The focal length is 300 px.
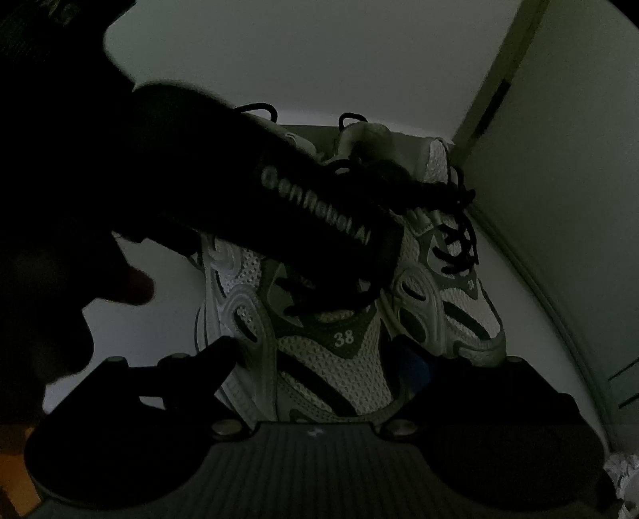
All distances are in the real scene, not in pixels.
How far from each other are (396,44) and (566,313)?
41.3cm

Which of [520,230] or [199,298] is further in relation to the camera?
[520,230]

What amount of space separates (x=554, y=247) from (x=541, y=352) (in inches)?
5.93

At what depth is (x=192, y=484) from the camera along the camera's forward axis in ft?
0.12

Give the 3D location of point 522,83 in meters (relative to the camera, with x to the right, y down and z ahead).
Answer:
(0.289, -0.272, 0.293)

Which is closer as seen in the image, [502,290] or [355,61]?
[355,61]

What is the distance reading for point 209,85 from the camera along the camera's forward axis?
7.22 inches

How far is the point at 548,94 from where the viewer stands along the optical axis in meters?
0.27

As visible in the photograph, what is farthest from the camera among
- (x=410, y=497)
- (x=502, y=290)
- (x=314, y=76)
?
(x=502, y=290)

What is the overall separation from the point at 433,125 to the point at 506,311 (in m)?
0.27

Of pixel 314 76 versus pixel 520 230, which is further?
pixel 520 230

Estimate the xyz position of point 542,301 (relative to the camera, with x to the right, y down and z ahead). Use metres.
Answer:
(0.320, 0.045, 0.348)

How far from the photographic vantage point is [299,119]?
255 mm

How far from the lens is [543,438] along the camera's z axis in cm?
4.3

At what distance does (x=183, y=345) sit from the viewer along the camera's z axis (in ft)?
0.66

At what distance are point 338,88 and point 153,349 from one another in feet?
0.92

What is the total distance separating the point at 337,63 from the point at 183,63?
13.7cm

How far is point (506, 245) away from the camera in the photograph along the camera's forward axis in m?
0.39

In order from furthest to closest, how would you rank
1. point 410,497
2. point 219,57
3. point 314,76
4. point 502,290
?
point 502,290 → point 314,76 → point 219,57 → point 410,497

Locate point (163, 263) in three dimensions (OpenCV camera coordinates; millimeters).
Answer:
(-141, -6, 236)

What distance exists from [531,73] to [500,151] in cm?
14.1

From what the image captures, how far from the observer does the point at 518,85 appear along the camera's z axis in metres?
0.30

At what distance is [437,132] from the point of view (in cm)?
37.3
